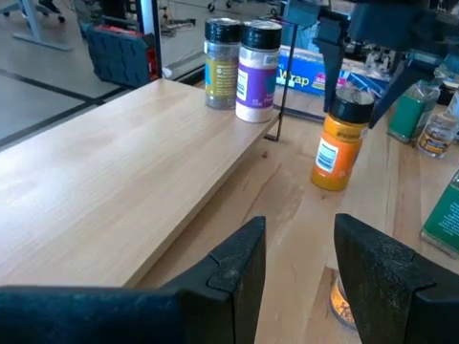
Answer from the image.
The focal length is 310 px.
Distance of the orange-labelled jar seen at (346, 120) from the gripper fingertips in millimetres? Roughly is fine. Reply in plain English.
Answer:
Measured from the fingertips, the orange-labelled jar seen at (346, 120) is 223 mm away.
